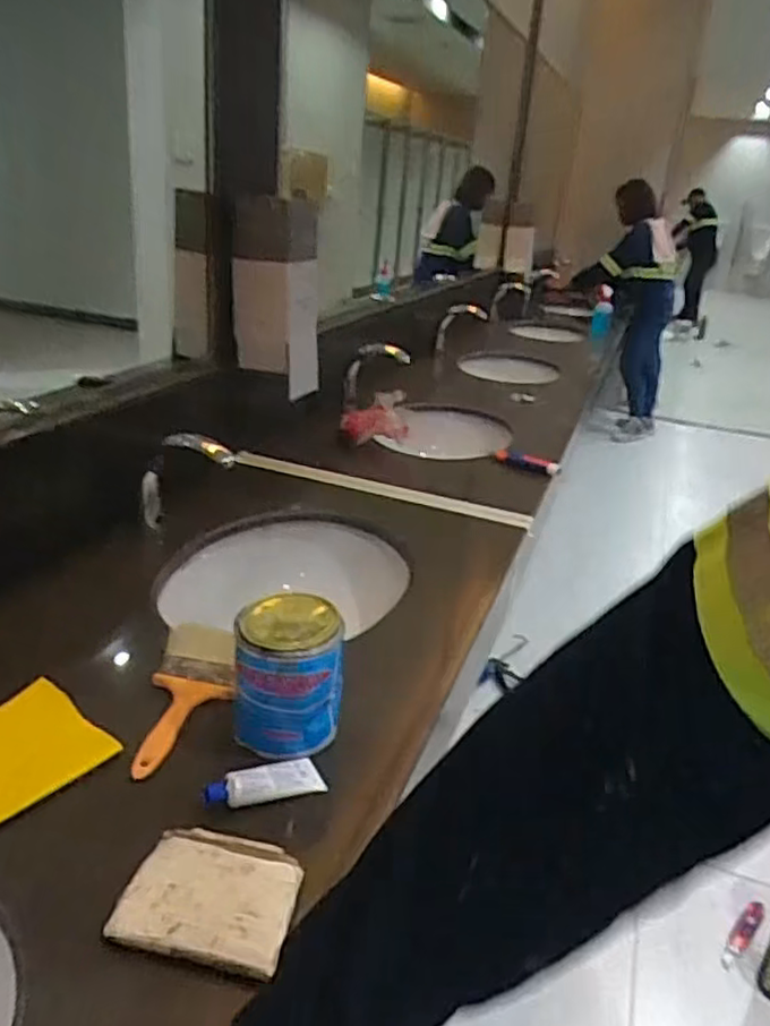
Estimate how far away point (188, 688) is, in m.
0.783
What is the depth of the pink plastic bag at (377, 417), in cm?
158.4
